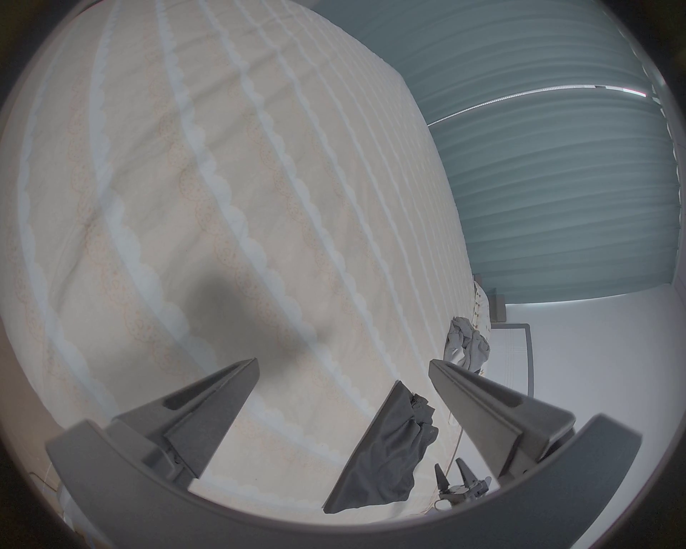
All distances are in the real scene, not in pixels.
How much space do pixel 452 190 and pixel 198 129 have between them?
5.156 ft

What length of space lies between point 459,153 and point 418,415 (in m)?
1.532

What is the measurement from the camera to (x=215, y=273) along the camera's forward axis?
0.115 meters

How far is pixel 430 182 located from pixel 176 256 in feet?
2.257

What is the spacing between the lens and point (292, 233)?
16.6cm

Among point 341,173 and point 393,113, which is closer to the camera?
point 341,173

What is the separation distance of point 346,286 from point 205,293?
0.141m

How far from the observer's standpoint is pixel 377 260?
0.261 meters

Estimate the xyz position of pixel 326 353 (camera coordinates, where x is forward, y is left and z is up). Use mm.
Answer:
(181, 16, -81)

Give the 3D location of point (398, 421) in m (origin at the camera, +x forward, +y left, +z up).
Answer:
(0.251, -0.094, -0.244)

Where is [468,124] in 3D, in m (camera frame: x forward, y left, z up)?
(0.886, -0.867, 1.030)

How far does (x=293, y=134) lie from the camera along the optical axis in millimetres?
171

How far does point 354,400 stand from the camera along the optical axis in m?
0.204

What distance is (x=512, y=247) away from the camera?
1174mm

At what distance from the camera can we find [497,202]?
1.072m

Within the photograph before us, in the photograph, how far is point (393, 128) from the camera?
1.287 feet

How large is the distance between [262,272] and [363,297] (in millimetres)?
132

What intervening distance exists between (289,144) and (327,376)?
0.811 feet

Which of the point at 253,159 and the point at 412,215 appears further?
the point at 412,215

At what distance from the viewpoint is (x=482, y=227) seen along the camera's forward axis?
4.082 feet

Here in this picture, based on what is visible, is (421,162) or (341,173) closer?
(341,173)

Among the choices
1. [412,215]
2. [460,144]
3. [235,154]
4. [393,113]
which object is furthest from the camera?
[460,144]

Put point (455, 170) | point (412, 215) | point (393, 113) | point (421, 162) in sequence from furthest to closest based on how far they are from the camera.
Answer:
point (455, 170)
point (421, 162)
point (393, 113)
point (412, 215)
